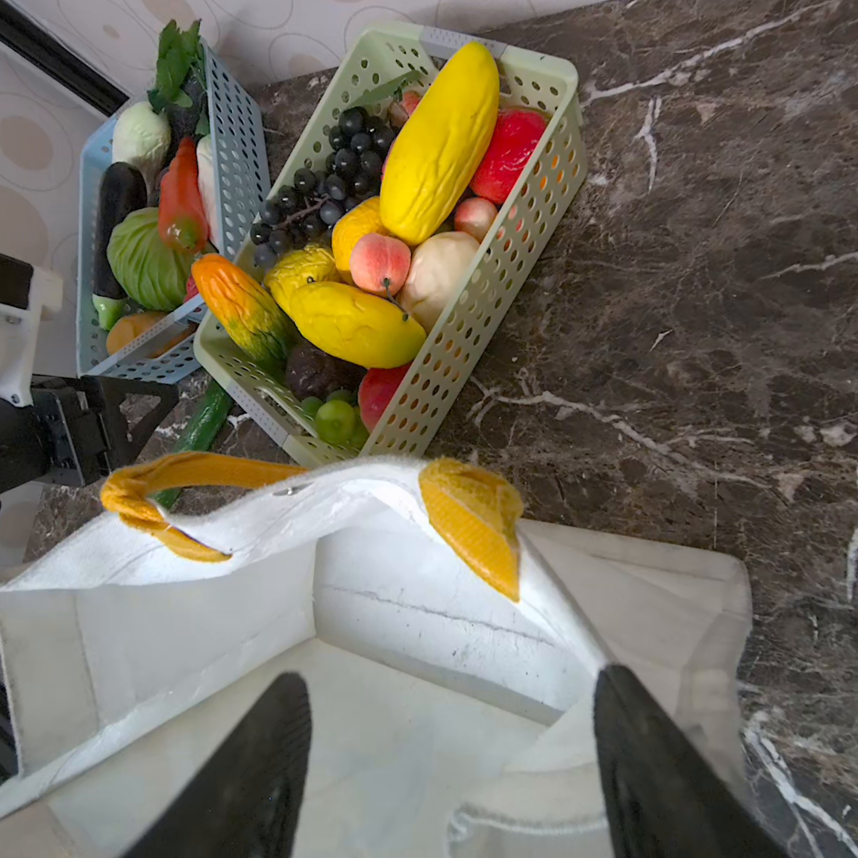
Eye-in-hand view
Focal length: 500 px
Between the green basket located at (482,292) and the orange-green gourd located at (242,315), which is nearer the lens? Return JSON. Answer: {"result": "green basket"}
